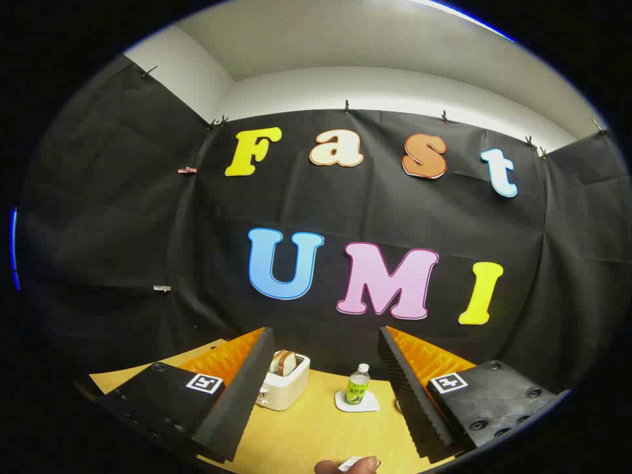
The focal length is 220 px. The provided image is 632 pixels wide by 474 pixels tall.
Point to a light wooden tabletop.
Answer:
(313, 435)

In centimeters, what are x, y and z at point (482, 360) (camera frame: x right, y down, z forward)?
(67.5, 57.8, 53.6)

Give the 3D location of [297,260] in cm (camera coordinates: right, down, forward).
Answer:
(-7.0, 9.9, 79.3)

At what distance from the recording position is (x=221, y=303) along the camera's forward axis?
0.874 m

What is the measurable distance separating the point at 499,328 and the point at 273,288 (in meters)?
0.941

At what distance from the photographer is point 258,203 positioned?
872mm

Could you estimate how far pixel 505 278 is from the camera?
56.3 centimetres

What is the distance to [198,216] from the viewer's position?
966mm

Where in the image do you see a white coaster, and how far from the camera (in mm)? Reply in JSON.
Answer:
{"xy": [369, 405], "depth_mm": 432}

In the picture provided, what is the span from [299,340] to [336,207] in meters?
0.609

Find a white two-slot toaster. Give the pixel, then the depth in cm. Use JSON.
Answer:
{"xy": [284, 382], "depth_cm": 41.4}

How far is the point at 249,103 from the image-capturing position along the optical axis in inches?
41.26

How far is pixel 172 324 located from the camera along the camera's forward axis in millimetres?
864

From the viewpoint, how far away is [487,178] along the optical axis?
0.624 meters

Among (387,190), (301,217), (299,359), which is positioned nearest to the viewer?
(299,359)

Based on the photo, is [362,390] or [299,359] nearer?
[362,390]

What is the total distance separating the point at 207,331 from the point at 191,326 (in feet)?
0.354

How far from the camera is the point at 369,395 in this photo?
491 millimetres

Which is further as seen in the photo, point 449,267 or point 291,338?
point 291,338

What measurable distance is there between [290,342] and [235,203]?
0.715 meters
